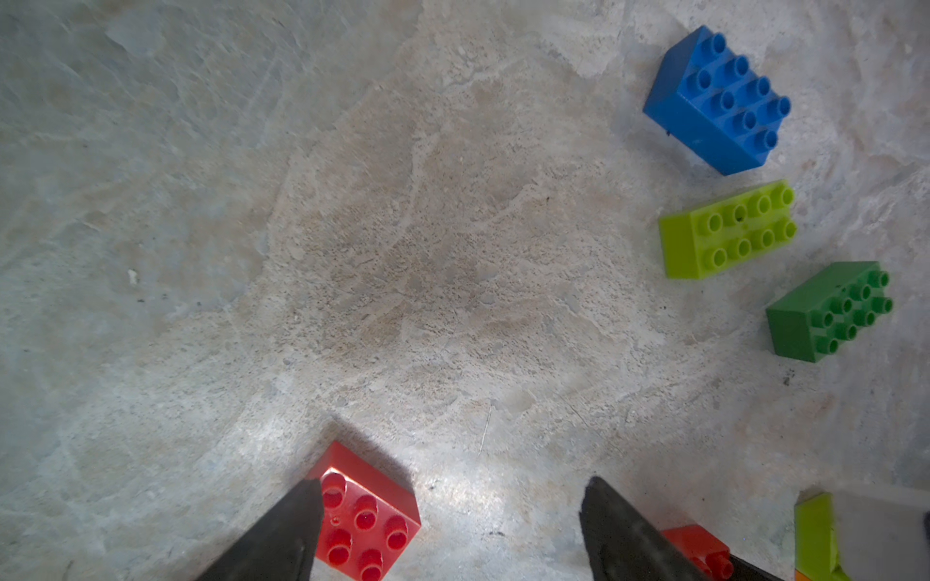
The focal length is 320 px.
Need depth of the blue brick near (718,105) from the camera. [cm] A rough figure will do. I'd say 15 cm.
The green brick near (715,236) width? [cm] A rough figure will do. My estimate is 3 cm.
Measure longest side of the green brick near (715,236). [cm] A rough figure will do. It's about 7 cm long.
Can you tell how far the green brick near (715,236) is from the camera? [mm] 157 mm from the camera.
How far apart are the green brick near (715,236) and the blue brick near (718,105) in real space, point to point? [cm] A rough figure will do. Looks like 5 cm.
